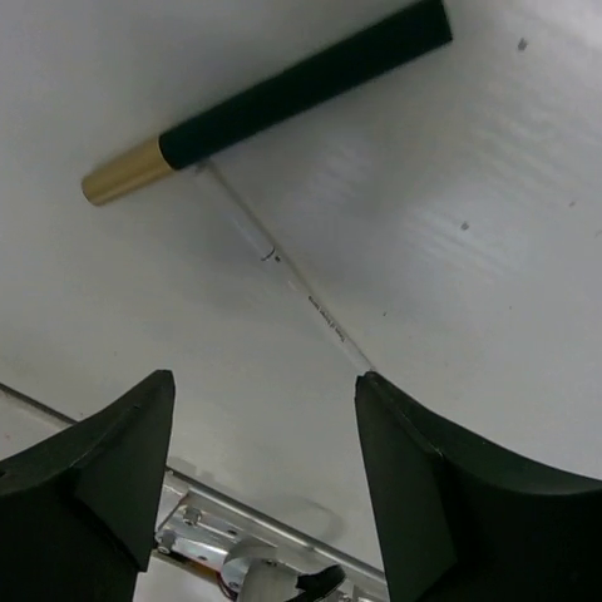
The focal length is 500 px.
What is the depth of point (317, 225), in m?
0.180
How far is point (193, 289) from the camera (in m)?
0.215
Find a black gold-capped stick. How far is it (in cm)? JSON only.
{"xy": [301, 82], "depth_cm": 14.5}
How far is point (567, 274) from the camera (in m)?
0.168
